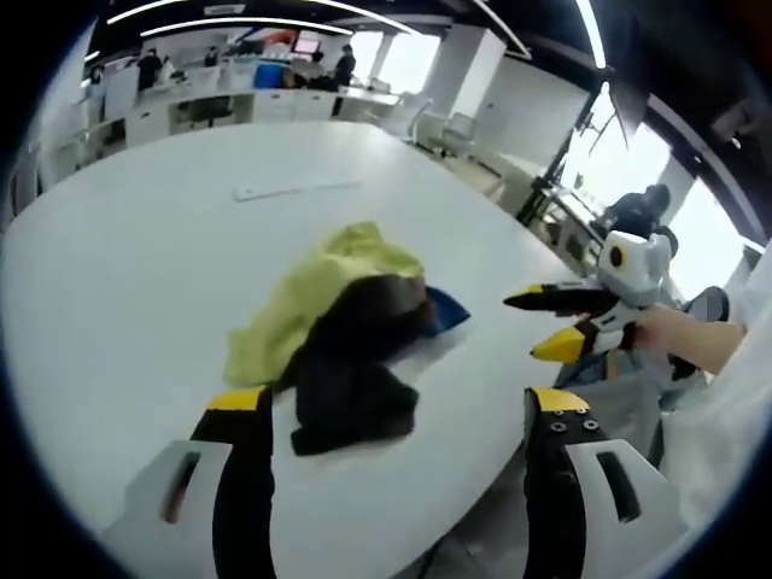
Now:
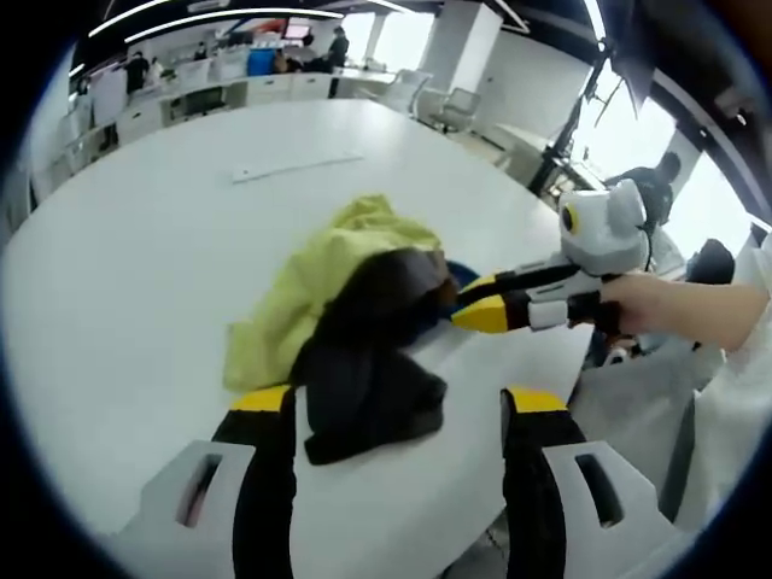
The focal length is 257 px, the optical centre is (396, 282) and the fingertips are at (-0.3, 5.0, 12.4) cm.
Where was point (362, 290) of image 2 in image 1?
[348, 308]
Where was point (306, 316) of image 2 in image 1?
[299, 328]
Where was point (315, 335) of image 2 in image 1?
[306, 344]
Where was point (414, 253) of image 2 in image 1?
[396, 279]
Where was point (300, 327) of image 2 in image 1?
[293, 336]
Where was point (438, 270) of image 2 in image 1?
[416, 294]
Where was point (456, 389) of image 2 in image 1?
[428, 399]
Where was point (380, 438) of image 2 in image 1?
[359, 435]
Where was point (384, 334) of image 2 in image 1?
[365, 347]
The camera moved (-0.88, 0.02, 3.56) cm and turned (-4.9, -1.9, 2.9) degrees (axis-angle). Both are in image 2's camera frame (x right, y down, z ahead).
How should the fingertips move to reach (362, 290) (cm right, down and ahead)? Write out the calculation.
In image 1: (348, 308)
Lens distortion: small
Corrected for the turn = (348, 308) rotated by (4.9, 1.9, -2.9) degrees = (358, 288)
Parallax in x = 358 - 362 = -4 px, too small to triangulate
Estimated depth ~ 20.9 cm
Right of the camera = (x - centre x) * depth / focal length = (362 - 396) * 20.9 / 257 = -2.8 cm
Down from the camera = (y - centre y) * depth / focal length = (290 - 282) * 20.9 / 257 = 0.7 cm
From the fingertips = (right, down, depth) - fingertips = (-2.8, 0.7, 20.9) - (-0.3, 5.0, 12.4) = (-2.5, -4.3, 8.5) cm
Between the fingers? no
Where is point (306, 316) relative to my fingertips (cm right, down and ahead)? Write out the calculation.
In image 1: (299, 328)
Lens distortion: small
Corrected for the turn = (299, 328) rotated by (4.9, 1.9, -2.9) degrees = (312, 310)
Parallax in x = 312 - 306 = 6 px, too small to triangulate
Estimated depth ~ 20.3 cm
Right of the camera ~ -7.5 cm
Down from the camera ~ 2.9 cm
From the fingertips = (right, down, depth) - fingertips = (-7.5, 2.9, 20.3) - (-0.3, 5.0, 12.4) = (-7.2, -2.1, 7.9) cm
Between the fingers? no
